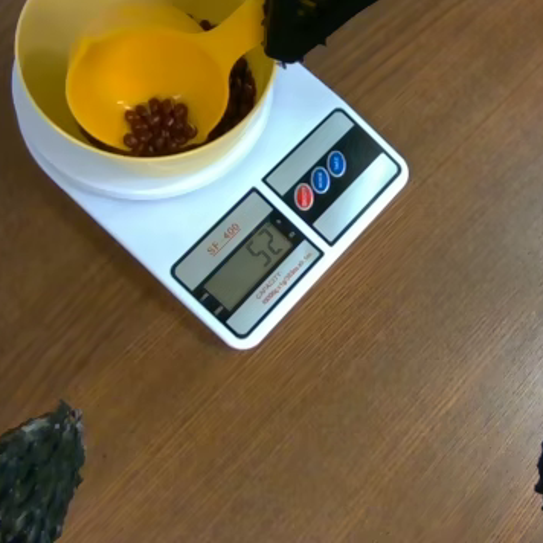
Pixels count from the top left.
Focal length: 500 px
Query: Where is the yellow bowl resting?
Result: On the white digital scale
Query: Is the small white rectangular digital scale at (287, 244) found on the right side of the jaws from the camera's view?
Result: No.
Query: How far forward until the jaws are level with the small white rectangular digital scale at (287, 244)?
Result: 0.190 m.
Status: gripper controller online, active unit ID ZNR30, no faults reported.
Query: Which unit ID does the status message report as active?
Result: The active unit ID is ZNR30.
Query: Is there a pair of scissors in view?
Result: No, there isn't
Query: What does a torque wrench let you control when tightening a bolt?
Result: It lets you control how much turning force is applied to the bolt.
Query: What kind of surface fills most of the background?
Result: A brown wood-grain surface
